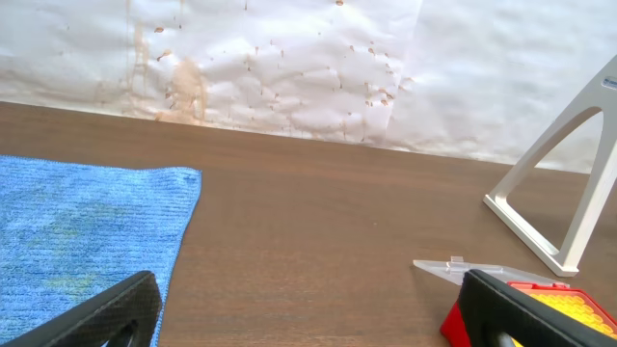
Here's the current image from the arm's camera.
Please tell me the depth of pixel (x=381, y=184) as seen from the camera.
534 mm
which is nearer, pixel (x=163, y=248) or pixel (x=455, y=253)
pixel (x=163, y=248)
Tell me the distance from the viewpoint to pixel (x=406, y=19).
562 mm
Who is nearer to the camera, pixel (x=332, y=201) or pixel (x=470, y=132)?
pixel (x=332, y=201)
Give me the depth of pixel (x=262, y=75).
587 mm
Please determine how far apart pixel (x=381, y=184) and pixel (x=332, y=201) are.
119 mm
